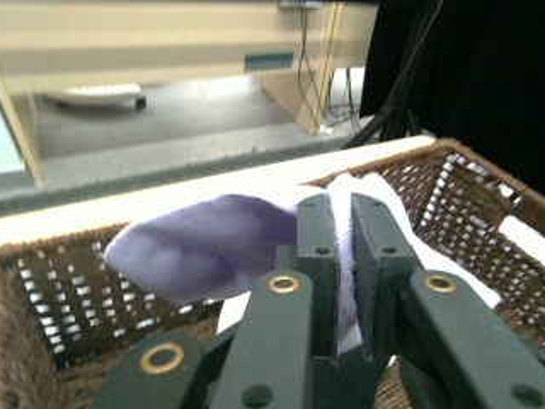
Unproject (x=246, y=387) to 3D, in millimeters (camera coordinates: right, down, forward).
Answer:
(-3, 24, 48)

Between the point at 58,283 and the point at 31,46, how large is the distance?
3.934ft

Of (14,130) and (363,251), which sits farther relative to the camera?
(14,130)

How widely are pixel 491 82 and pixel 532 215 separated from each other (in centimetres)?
112.5

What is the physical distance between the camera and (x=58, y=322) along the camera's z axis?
256 mm

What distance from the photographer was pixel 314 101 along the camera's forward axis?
173.0 cm

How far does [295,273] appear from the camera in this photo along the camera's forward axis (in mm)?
73

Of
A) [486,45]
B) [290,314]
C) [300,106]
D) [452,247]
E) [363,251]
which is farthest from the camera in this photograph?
[300,106]

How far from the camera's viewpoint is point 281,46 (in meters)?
1.480

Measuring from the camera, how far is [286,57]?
152.0 cm

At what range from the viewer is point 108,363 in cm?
27.9

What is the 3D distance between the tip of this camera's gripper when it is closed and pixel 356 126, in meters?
1.839

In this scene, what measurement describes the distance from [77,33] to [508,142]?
1.425 m

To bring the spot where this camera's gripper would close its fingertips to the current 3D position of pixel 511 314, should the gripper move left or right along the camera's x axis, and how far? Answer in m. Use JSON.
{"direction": "right", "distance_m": 0.211}

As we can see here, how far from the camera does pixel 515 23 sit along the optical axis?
1.090 meters

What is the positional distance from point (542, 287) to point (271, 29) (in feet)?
4.453

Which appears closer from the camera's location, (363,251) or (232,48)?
(363,251)

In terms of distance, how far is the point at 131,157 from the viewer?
1.536 metres

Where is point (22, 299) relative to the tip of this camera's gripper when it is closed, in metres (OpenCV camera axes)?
(-0.161, 0.047, 0.110)

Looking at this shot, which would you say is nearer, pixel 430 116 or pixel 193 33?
pixel 193 33

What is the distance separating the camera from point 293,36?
4.826 feet

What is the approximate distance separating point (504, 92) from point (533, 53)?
0.458 feet

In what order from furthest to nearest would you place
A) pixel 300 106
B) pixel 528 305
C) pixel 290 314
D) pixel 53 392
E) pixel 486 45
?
1. pixel 300 106
2. pixel 486 45
3. pixel 528 305
4. pixel 53 392
5. pixel 290 314

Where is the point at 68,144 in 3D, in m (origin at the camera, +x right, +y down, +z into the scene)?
(-0.830, -0.248, 1.575)

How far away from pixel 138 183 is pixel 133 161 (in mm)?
150

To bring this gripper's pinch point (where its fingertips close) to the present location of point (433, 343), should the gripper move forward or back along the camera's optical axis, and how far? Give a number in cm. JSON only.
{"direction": "back", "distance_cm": 5.5}

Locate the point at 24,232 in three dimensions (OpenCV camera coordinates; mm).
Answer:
(-256, 29, 401)
